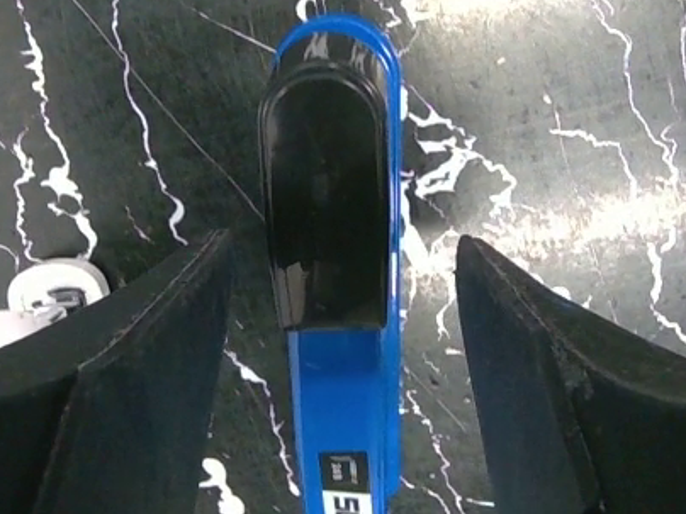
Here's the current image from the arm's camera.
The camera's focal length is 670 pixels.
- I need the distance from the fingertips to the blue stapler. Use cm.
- 3.5 cm
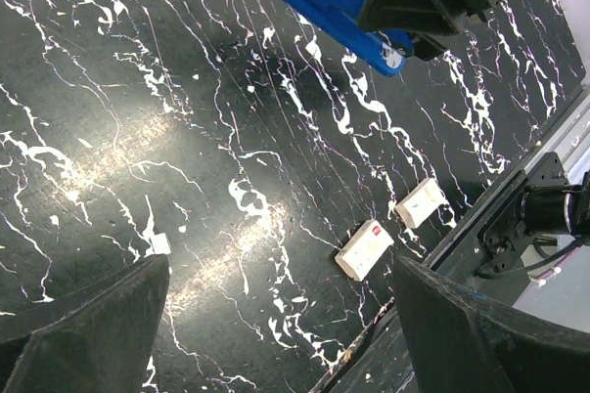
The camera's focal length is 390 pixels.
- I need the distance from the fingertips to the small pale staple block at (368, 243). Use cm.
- 23.7 cm
